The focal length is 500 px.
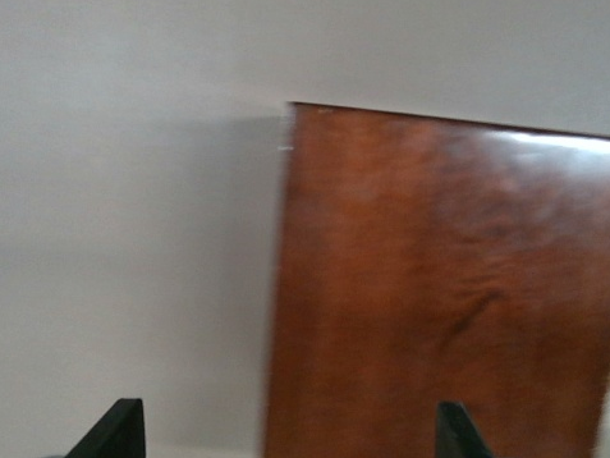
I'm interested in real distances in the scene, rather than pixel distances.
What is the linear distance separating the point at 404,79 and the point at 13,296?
508mm

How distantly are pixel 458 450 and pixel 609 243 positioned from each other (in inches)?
10.93

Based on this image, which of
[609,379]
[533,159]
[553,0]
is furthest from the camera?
[553,0]

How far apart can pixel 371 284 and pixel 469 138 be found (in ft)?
0.390

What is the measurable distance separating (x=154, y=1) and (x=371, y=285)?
0.385 metres

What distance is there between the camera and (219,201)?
0.556 m

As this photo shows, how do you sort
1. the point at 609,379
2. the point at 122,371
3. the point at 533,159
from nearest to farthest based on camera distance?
the point at 533,159 → the point at 609,379 → the point at 122,371

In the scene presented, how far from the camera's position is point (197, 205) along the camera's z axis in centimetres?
55.7

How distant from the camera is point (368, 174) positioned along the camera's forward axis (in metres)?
0.333

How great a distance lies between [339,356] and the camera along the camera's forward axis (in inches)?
14.03

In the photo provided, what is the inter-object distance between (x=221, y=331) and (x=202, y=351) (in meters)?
0.034

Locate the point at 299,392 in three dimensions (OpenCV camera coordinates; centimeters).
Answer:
(-0.4, 12.0, 36.3)

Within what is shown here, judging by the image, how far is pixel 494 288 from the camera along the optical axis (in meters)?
0.343

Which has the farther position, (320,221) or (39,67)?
(39,67)

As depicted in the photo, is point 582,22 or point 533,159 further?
point 582,22

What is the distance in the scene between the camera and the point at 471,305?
346mm

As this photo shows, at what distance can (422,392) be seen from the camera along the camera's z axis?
35.9 cm

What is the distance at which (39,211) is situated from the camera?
56.6cm

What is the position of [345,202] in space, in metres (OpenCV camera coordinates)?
(0.028, -0.018, 0.337)

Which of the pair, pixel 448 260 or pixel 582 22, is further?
pixel 582 22

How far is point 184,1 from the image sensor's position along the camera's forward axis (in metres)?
0.521

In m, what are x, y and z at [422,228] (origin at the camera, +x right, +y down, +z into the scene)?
(0.081, 0.000, 0.338)

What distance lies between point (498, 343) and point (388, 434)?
0.349 ft
